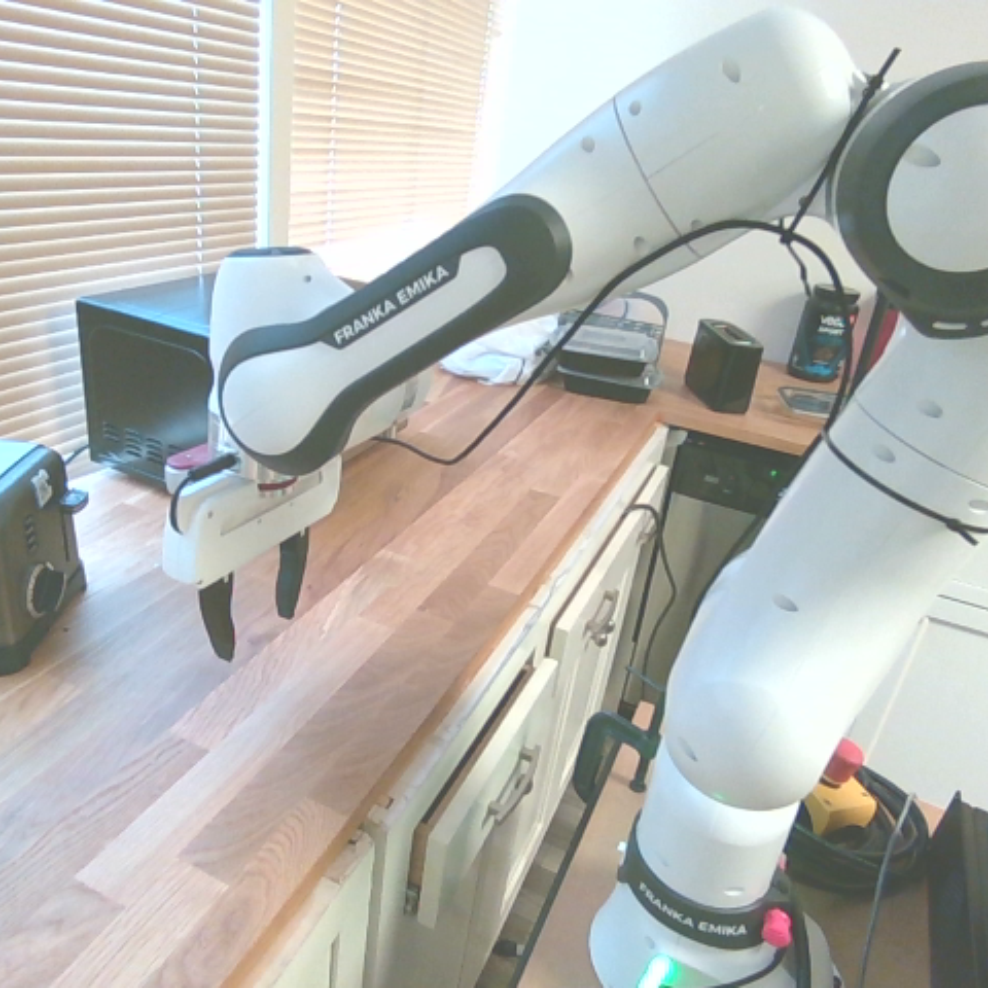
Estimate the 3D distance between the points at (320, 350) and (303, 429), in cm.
5.0
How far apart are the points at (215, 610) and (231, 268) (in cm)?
28.3
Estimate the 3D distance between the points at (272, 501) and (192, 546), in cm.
9.6
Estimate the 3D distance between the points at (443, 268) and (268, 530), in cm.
32.2
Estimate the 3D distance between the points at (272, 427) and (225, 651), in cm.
28.2
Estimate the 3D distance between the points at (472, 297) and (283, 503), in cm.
31.4
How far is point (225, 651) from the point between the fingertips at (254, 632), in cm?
5.0
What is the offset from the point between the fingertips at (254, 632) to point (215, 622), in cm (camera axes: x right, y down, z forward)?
-1.9, -1.9, -6.1
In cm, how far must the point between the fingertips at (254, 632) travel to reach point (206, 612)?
7.3
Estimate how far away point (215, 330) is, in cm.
62.5
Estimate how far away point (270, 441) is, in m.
0.52
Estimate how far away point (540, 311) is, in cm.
48.7
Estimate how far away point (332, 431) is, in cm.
51.8
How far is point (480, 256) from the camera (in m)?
0.46
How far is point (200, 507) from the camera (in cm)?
62.0
